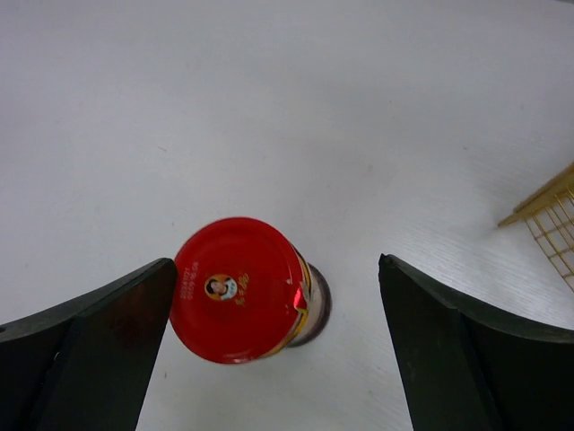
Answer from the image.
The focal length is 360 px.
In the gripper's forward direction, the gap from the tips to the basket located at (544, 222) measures 0.08 m.
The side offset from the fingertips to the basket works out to 0.20 m right.
